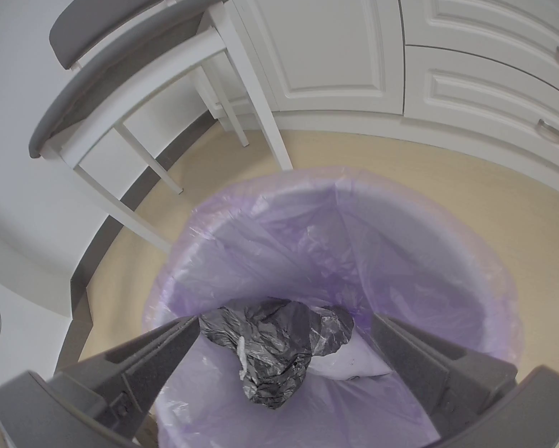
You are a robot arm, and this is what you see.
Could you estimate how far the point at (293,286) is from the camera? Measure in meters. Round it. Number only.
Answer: 0.20
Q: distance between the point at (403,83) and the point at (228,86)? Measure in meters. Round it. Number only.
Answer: 0.59
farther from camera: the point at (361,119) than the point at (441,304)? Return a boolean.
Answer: True
